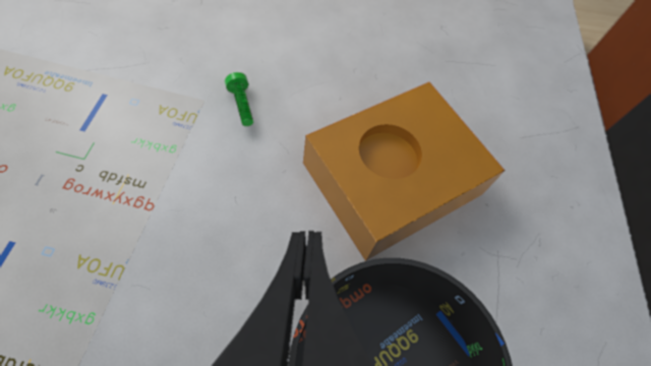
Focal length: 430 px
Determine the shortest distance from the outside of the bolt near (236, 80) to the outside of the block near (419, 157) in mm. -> 39mm
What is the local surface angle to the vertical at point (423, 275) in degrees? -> 0°
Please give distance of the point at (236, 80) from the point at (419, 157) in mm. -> 126mm
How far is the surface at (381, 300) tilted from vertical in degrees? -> 90°
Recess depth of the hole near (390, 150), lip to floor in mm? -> 9mm
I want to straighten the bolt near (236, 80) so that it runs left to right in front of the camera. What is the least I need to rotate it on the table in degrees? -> 73°
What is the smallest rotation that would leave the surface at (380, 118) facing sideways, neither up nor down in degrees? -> 90°
